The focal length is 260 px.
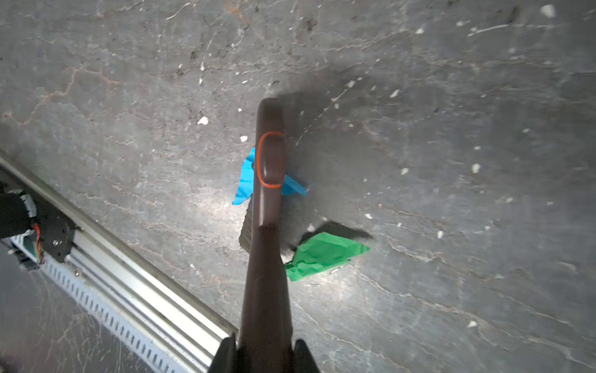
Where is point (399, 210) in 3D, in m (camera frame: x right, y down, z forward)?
(0.088, 0.021, 0.243)

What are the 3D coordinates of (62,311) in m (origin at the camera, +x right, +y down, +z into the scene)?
(-0.391, 0.193, 0.365)

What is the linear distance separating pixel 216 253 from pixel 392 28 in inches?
10.49

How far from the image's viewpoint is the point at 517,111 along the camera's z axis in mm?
219

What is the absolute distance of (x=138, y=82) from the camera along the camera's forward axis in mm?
291

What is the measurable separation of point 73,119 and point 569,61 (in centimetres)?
50.5

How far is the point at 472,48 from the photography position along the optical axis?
0.221 metres

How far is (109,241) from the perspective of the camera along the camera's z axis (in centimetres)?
33.1

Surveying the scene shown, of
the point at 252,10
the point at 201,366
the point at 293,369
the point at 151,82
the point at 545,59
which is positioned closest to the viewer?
the point at 293,369

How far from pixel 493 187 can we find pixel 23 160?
60.3 cm

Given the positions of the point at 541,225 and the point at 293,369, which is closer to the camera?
the point at 293,369

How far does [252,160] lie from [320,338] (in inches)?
7.48

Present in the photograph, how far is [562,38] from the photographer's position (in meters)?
0.211

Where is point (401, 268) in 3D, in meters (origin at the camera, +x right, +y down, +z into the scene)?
(0.093, 0.072, 0.247)

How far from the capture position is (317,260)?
9.81 inches

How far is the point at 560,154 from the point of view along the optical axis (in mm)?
217

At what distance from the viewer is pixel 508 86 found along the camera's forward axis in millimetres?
219

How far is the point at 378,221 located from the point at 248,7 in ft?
0.745

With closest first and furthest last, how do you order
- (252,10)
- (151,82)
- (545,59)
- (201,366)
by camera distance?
(545,59), (252,10), (151,82), (201,366)

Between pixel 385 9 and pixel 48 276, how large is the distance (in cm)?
57.1

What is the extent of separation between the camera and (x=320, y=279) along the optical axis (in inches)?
10.46

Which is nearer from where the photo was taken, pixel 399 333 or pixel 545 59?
pixel 545 59

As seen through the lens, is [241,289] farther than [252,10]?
Yes
